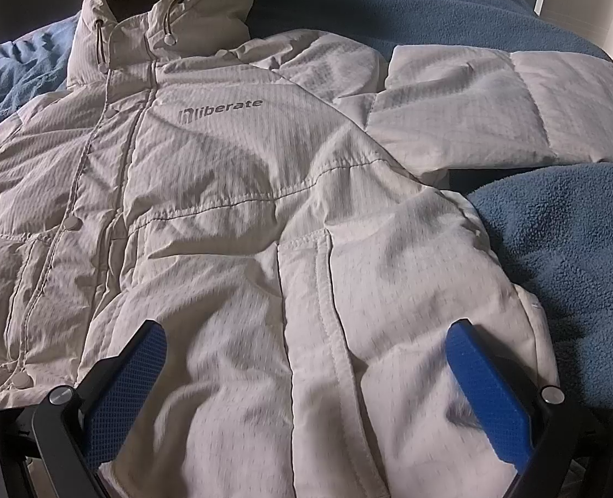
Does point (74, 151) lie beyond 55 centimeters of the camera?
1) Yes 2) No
2

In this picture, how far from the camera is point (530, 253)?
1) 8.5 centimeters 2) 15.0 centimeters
2

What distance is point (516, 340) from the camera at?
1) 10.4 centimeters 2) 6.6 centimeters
1

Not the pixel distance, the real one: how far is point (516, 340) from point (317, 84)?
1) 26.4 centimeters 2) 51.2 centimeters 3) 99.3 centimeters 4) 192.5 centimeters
1

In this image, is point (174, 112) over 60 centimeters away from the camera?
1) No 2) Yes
1

